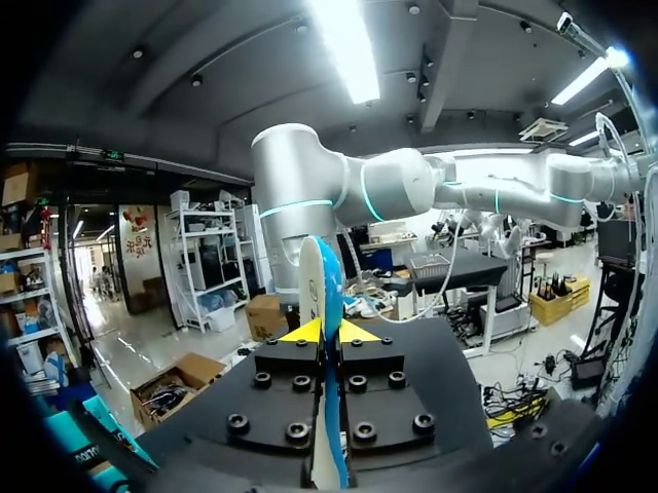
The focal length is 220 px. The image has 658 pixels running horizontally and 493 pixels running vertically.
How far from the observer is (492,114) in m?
3.326

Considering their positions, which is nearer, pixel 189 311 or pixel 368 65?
pixel 368 65

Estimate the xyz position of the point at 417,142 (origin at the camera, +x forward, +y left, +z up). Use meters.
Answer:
(4.131, -1.891, 2.156)

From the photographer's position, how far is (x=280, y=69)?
7.311ft

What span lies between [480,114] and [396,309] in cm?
486.1

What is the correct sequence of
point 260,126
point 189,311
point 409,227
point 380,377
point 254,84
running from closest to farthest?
point 380,377, point 254,84, point 189,311, point 260,126, point 409,227

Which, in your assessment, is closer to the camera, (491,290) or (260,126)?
(491,290)

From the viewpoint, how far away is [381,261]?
448.8 centimetres

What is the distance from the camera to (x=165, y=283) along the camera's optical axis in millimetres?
2557

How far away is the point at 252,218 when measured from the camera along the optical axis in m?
4.106

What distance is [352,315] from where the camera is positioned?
4.882ft

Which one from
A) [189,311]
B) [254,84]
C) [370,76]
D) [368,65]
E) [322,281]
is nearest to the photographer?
[322,281]

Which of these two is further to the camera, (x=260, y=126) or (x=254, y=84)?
(x=260, y=126)

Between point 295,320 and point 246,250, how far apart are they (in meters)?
4.139

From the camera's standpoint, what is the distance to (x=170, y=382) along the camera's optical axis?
969 mm

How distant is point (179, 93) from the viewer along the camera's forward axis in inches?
78.71

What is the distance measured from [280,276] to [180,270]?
3353 mm

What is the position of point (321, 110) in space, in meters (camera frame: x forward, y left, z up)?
(3.515, 0.184, 2.424)

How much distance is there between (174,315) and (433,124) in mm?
5781

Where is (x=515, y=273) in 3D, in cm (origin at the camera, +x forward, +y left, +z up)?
(142.5, -167.0, -29.9)

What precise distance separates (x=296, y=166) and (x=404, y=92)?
12.964 feet

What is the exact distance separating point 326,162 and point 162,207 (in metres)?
3.597

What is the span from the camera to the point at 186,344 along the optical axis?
6.946 ft
